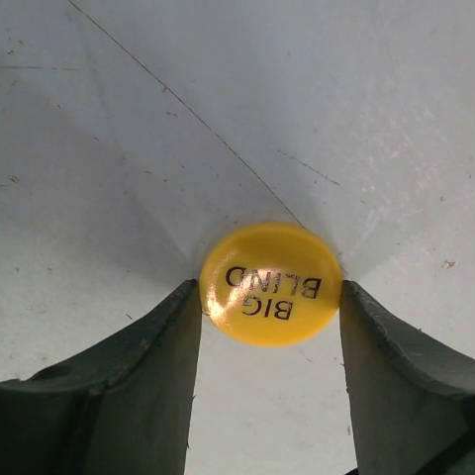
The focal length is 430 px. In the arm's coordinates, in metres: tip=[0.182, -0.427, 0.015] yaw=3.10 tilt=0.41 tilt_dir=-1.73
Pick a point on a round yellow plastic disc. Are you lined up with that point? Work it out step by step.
Round yellow plastic disc: at (271, 276)
Spot straight below the gripper: (270, 289)
Offset right in the image ~ 0.001 m
Offset up in the image ~ 0.007 m
Image right, in the arm's axes = (cos(yaw), sin(yaw)) = (cos(3.10), sin(3.10)) = (-0.999, 0.042)
Image up, in the arm's axes = (-sin(yaw), cos(yaw)) = (-0.042, -0.999)
Move = offset right * image right + offset up * image up = 0.001 * (-0.999, 0.042) + 0.007 * (-0.042, -0.999) = (-0.001, -0.007) m
Goal = tip + move = (0.182, -0.427) + (-0.001, -0.007) = (0.181, -0.434) m
Length of the move = sqrt((-0.001)**2 + (-0.007)**2) = 0.007 m
Lined up (within 0.02 m)? 0.007 < 0.02, so yes
